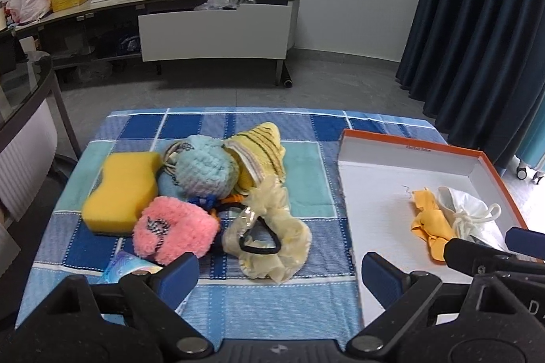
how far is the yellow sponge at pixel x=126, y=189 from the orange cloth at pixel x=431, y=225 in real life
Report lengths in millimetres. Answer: 306 millimeters
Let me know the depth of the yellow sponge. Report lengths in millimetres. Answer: 262 millimeters
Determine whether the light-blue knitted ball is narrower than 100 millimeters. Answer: Yes
